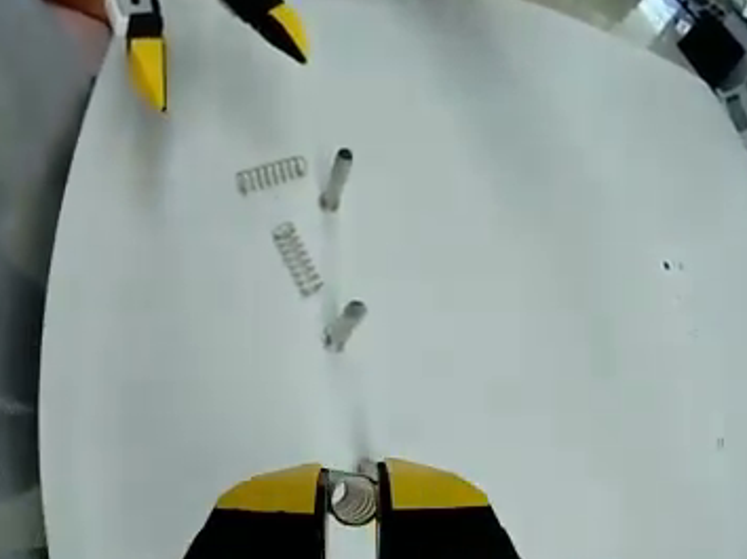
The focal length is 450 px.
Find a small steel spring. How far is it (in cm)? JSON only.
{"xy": [288, 241], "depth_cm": 31.3}
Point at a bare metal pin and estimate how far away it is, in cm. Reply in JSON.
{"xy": [330, 199], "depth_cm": 32.2}
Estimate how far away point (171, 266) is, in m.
0.285
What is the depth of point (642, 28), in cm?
269.6
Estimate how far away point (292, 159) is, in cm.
34.4
